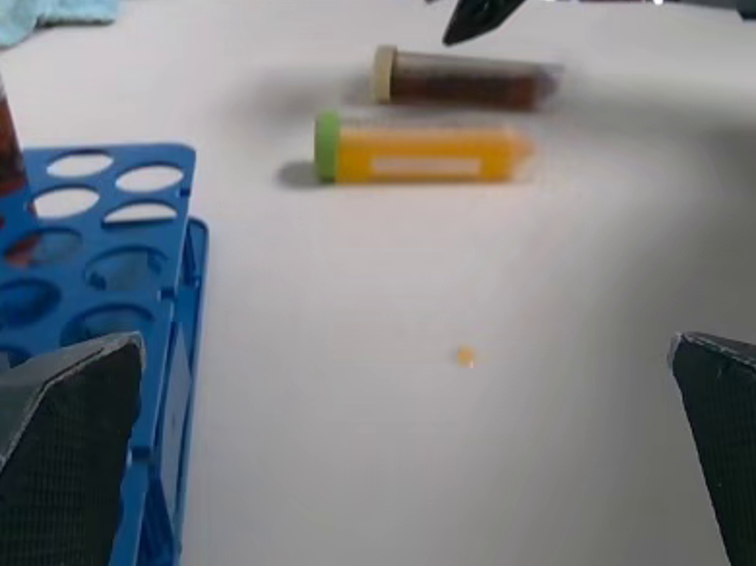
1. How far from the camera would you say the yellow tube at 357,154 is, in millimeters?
387
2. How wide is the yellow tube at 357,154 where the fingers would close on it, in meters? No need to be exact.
0.03
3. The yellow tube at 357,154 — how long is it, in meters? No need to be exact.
0.11
